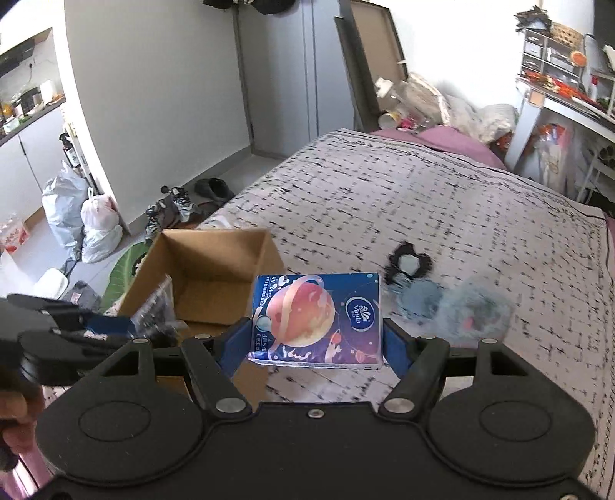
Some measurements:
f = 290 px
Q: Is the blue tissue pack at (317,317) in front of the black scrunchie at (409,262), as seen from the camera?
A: yes
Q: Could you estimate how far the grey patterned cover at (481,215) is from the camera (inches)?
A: 18.0 in
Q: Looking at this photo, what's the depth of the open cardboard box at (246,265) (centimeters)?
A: 35.8 cm
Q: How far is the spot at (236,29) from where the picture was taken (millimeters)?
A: 1199 mm
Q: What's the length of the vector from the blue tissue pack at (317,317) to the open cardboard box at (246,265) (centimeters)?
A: 24.1 cm
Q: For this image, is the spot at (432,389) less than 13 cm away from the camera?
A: yes
